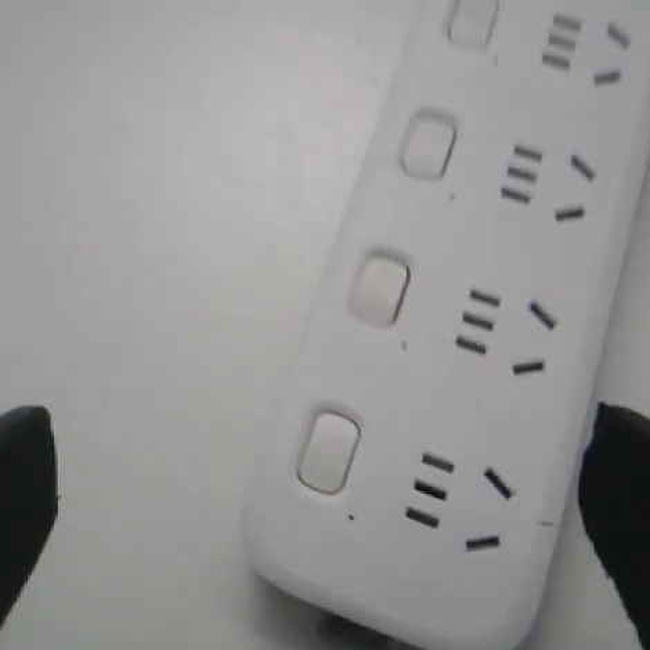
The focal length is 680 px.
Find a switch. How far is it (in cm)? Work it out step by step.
Position in the image: (331, 443)
Opposite edges: (316, 490), (340, 415)
Size in pixels = sqrt((340 - 316)^2 + (490 - 415)^2) = 79 px
Physical size ≈ 1.9 cm
Distance = focal length * physical size / size in pixels = 680 * 1.9 / 79 = 16.4 cm
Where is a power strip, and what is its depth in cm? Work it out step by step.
Position in the image: (408, 497)
Opposite edges: (327, 266), (603, 339)
Size in pixels = sqrt((603 - 327)^2 + (339 - 266)^2) = 285 px
Physical size ≈ 7.3 cm
Distance = focal length * physical size / size in pixels = 680 * 7.3 / 285 = 17.4 cm
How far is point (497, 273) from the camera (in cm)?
18.0
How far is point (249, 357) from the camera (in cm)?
20.8
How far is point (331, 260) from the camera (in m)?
0.19
